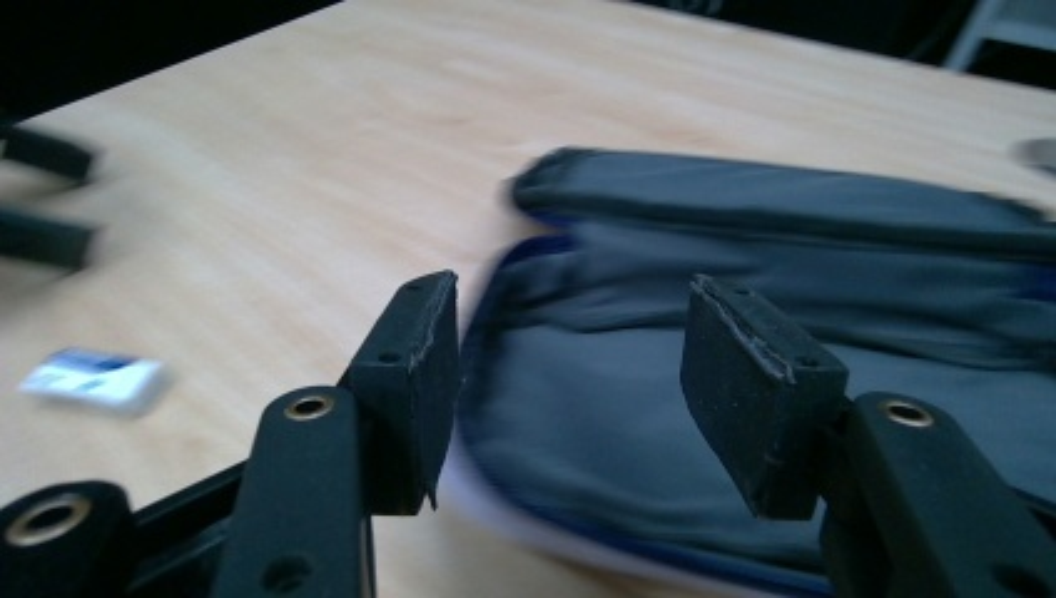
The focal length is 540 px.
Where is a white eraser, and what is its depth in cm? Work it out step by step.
Location: (110, 379)
Edges: (38, 369), (159, 388)
Span in pixels = √((159 - 38)² + (388 - 369)²) = 122 px
Physical span ≈ 4.2 cm
Distance = focal length × physical span / span in pixels = 540 × 4.2 / 122 = 18.6 cm
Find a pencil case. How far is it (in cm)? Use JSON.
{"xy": [902, 265], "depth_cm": 19.6}
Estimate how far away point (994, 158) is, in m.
0.29
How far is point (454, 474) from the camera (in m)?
0.17
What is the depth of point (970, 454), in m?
0.06
